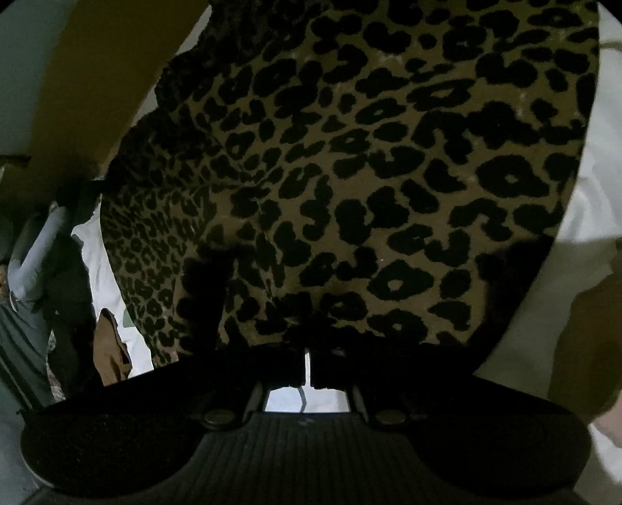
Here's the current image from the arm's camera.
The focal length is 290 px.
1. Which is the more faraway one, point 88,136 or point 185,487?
Point 88,136.
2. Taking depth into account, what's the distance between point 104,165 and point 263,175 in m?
0.604 m.
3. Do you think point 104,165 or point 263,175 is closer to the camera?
Point 263,175.
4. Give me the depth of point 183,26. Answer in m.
0.340 m.
